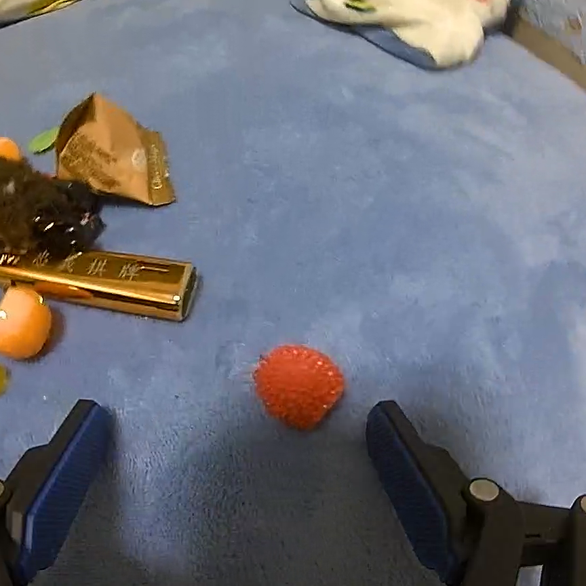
Question: If the image's left-right axis were reversed, which side of the orange ball would the red berry be on: right or left?
Answer: left

Question: If the arm is centered on the red berry and needs to be centered on the orange ball, does it move left or right in the camera view?
Answer: left

